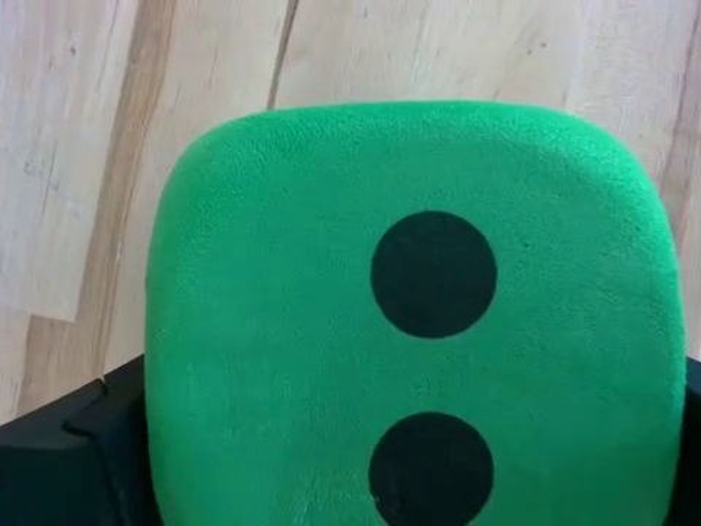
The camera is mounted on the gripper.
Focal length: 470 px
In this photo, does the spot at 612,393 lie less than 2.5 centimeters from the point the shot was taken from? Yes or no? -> no
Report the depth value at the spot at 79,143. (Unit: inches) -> 5.6
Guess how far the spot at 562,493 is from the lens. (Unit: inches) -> 2.4
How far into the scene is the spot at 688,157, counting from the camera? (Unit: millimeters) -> 141
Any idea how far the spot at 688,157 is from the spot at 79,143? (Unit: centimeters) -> 18.4
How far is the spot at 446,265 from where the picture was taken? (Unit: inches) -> 2.4
